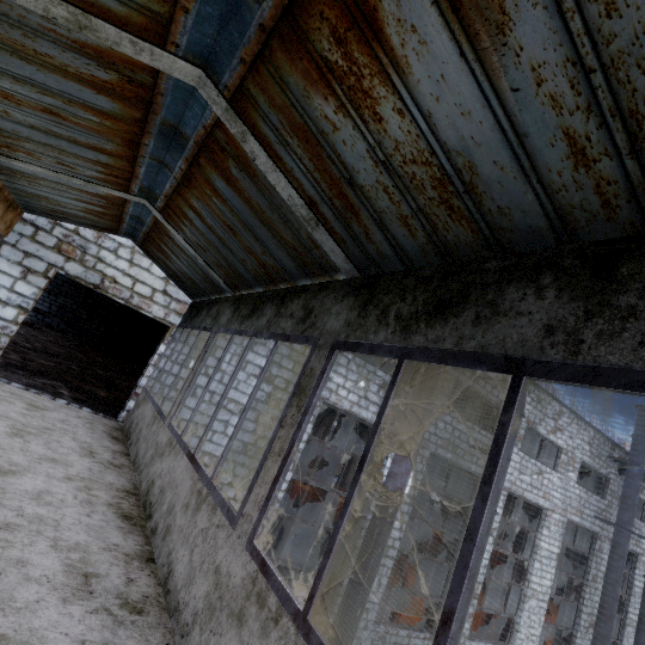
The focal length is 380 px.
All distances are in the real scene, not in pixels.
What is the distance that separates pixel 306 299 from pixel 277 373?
246 inches

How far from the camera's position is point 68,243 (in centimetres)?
735

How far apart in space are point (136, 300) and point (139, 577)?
5932 millimetres

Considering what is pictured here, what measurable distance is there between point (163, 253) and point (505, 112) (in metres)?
6.59

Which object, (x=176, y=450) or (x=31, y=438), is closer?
(x=176, y=450)

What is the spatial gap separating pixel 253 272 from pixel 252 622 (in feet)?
11.1

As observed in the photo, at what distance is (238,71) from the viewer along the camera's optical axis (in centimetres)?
223

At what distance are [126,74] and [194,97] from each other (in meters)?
0.46

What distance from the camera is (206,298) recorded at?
24.2 feet

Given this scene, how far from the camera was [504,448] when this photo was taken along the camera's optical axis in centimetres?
156

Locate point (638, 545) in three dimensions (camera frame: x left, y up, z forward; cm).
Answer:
(-1590, -1118, 2005)

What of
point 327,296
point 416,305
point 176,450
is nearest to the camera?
point 416,305

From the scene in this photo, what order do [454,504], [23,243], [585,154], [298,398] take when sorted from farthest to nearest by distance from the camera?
[454,504]
[23,243]
[298,398]
[585,154]

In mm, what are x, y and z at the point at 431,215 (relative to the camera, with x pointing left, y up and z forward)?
(-611, 605, 2133)

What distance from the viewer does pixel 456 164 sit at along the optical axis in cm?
179

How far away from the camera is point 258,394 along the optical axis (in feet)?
31.0

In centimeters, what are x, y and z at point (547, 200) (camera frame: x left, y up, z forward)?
(-97, 53, 165)

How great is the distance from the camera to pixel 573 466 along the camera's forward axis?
16901 millimetres

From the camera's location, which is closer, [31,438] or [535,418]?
[31,438]

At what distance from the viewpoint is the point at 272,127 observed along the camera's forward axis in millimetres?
2412

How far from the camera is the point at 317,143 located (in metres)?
2.28

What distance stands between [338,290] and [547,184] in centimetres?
187
